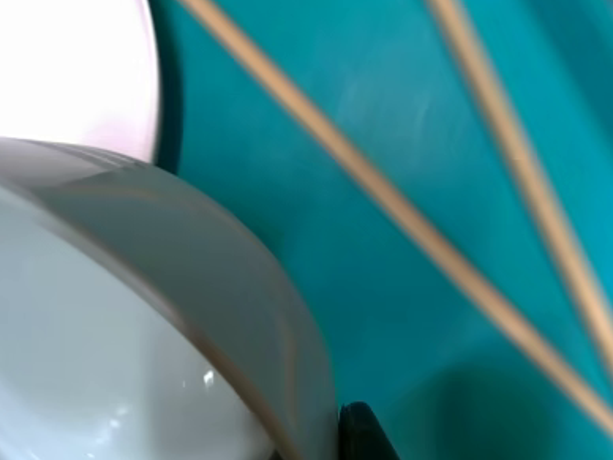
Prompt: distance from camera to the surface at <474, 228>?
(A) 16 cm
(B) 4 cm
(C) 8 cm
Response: A

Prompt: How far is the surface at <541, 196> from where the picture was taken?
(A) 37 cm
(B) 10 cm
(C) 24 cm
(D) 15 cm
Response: D

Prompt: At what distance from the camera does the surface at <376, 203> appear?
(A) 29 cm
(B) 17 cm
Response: B

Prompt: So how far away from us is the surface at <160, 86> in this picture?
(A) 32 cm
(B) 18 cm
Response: B

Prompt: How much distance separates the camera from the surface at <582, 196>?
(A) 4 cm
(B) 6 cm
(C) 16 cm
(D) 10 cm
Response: C

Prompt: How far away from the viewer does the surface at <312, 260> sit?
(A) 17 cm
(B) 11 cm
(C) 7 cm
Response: A

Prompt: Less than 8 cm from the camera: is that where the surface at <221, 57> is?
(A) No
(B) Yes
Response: A

